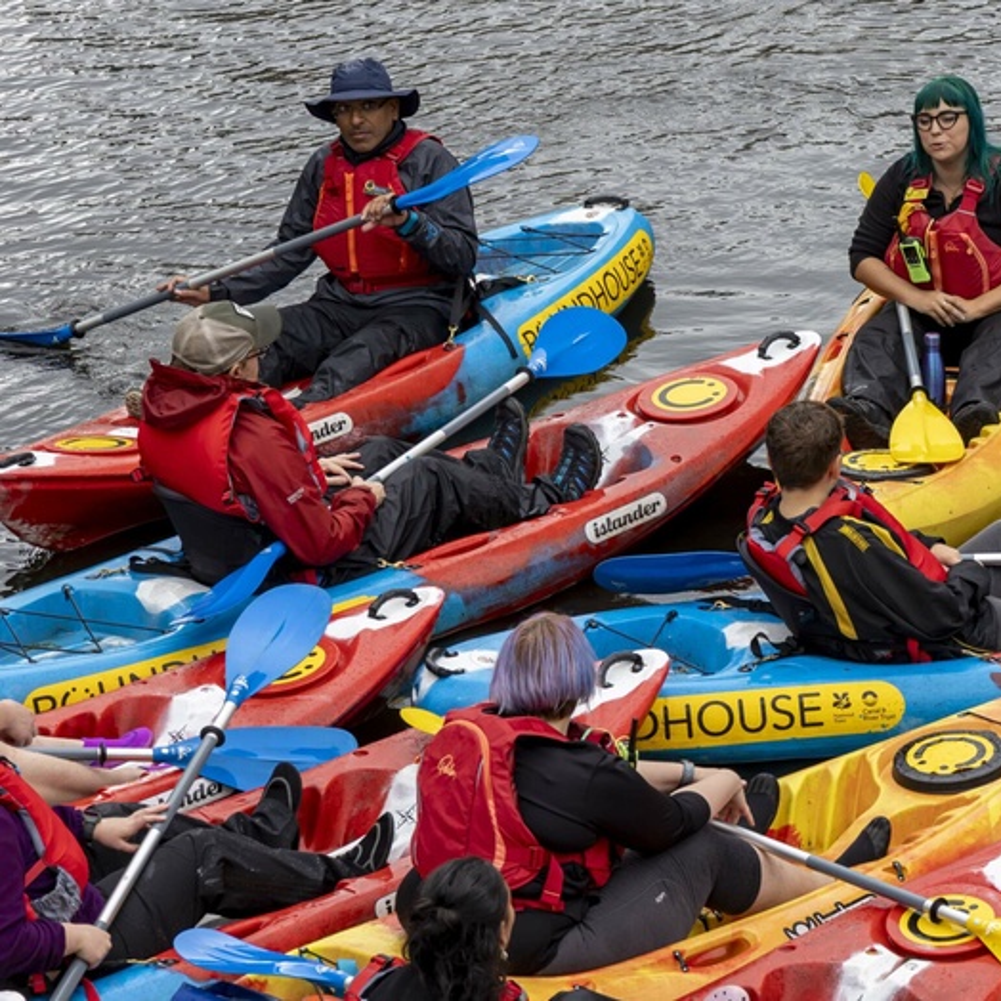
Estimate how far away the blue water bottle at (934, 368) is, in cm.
1586.7
